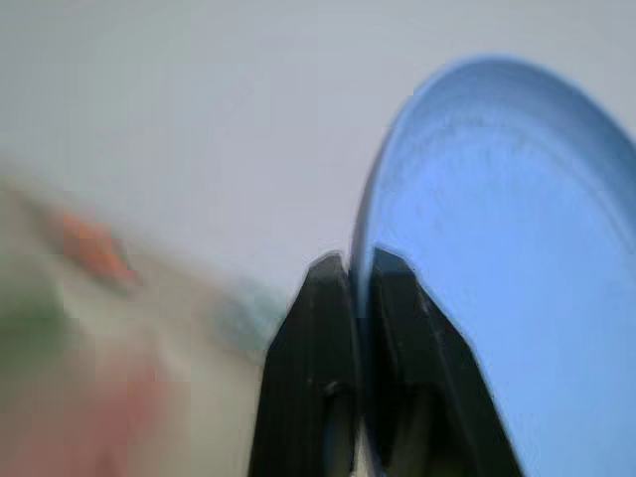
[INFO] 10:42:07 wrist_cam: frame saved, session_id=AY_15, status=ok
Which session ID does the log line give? AY_15
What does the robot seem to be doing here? It seems to be holding or moving a blue plate with its gripper.
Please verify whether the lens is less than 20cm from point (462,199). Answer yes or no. yes
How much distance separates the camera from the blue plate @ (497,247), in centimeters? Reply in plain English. Depth: 14.3cm.
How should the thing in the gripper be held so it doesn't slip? Firmly, by its rim
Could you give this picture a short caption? Gripper holding a blue plate
